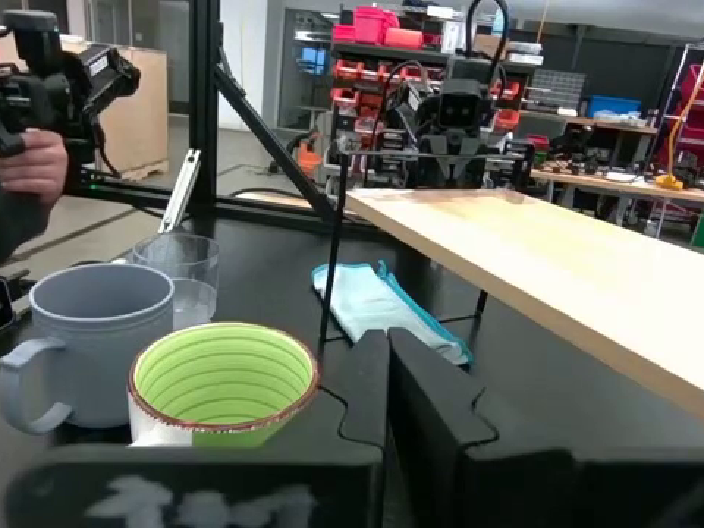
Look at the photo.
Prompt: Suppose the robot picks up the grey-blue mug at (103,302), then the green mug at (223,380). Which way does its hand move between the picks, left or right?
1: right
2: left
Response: 1

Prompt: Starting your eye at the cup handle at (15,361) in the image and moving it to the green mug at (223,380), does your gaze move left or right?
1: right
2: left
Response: 1

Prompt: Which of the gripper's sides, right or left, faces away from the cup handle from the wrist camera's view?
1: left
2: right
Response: 2

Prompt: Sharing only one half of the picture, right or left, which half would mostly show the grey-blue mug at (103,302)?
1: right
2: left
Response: 2

